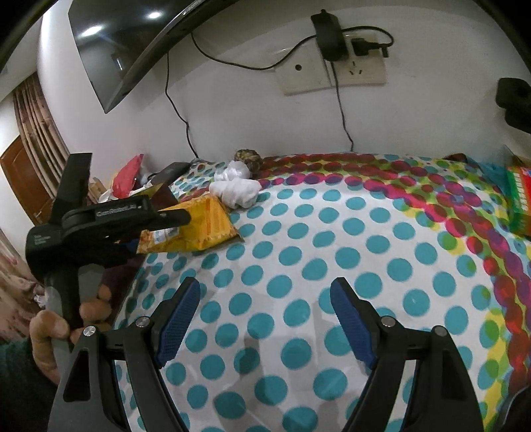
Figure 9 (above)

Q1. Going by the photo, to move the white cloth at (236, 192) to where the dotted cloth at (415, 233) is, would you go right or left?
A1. right

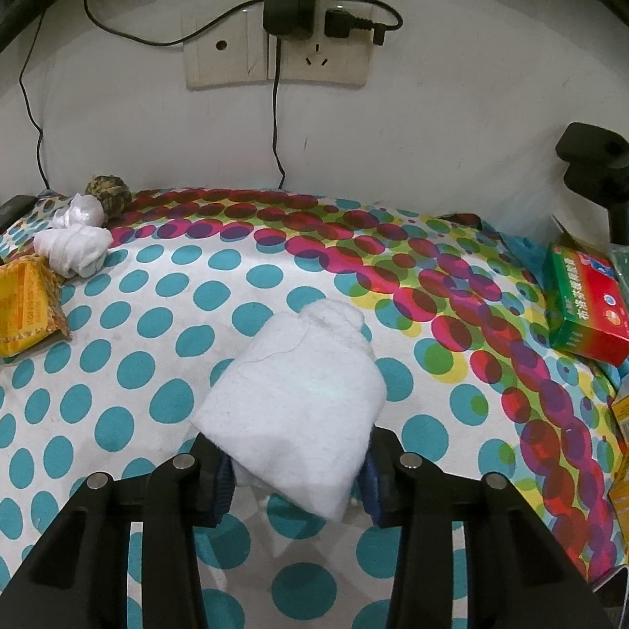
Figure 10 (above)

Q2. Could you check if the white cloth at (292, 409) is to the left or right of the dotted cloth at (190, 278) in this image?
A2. right

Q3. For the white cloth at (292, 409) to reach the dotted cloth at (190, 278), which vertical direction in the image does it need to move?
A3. up

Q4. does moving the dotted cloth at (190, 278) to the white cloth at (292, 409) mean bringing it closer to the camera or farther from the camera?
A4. closer

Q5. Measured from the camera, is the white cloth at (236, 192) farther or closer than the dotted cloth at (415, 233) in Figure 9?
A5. farther

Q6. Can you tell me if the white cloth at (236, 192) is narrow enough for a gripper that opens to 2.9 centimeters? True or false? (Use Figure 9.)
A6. false

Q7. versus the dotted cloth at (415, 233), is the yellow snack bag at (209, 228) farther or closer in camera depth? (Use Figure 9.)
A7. farther

